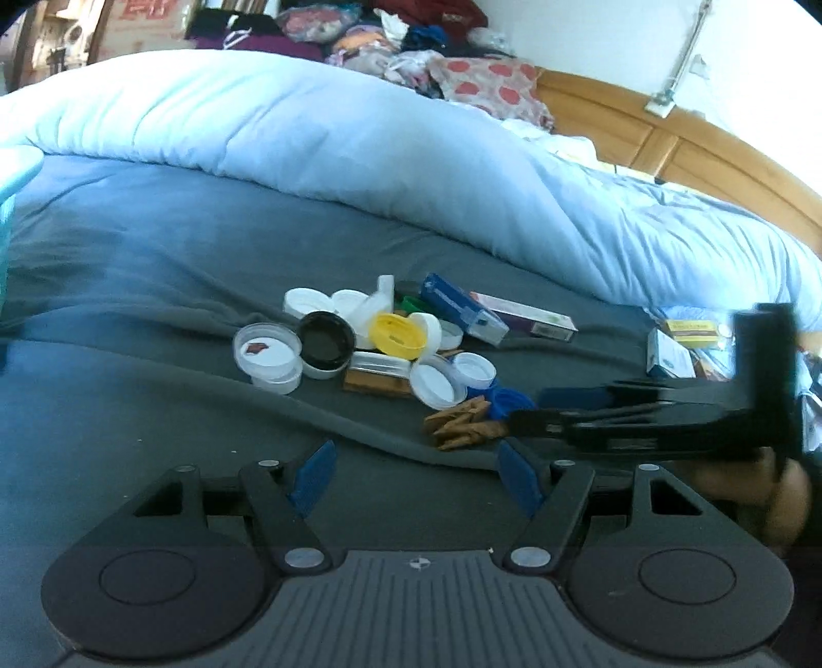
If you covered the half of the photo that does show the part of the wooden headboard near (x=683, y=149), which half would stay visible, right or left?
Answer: Left
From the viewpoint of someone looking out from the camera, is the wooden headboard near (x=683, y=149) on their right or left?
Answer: Right
